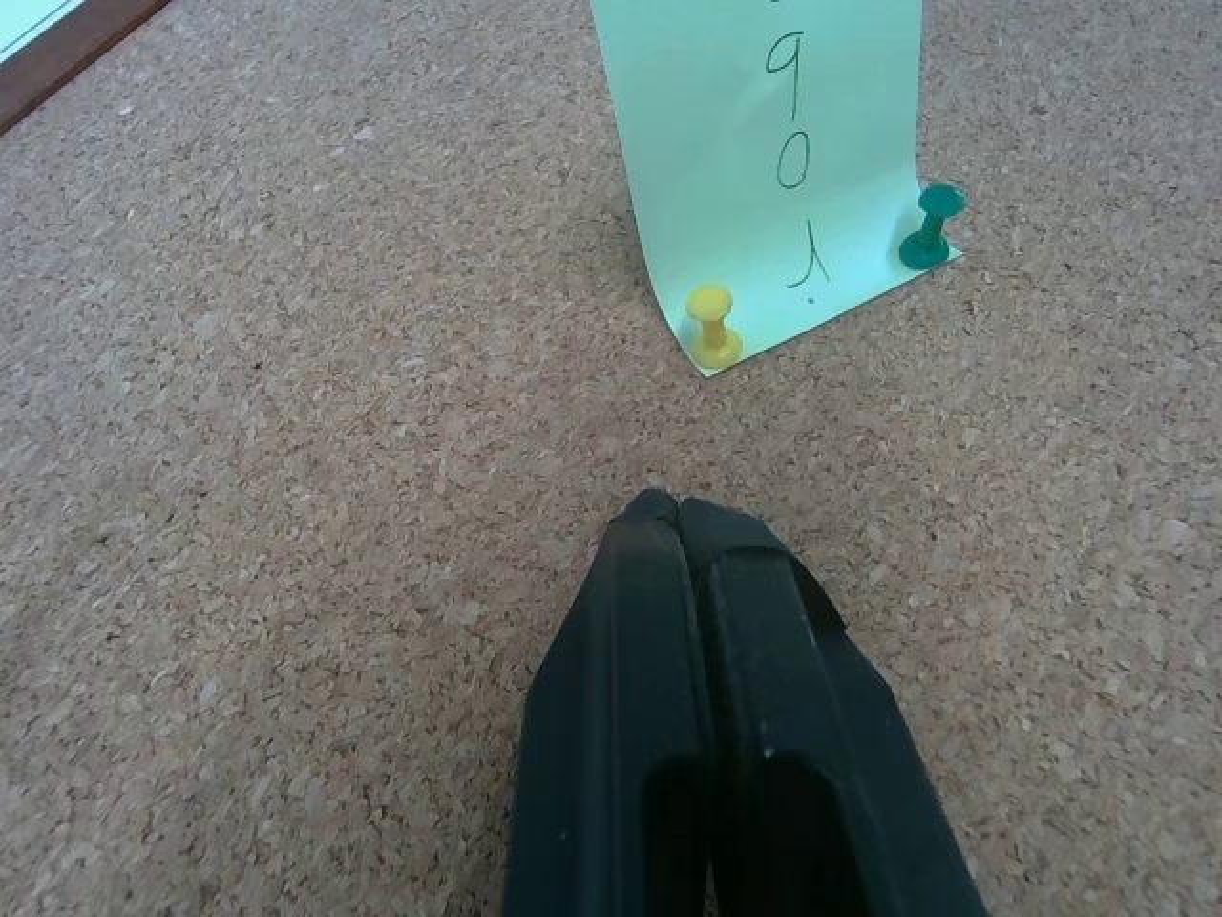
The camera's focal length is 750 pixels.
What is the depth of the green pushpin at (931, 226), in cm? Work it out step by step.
True size ≈ 1.5 cm
Endpoints: (919, 271), (944, 185)
Size in pixels = √((944 - 919)² + (271 - 185)²) = 90 px
Distance = focal length × true size / size in pixels = 750 × 1.5 / 90 = 12.5 cm
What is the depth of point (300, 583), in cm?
10.8
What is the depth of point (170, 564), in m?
0.110
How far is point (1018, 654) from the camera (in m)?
0.096
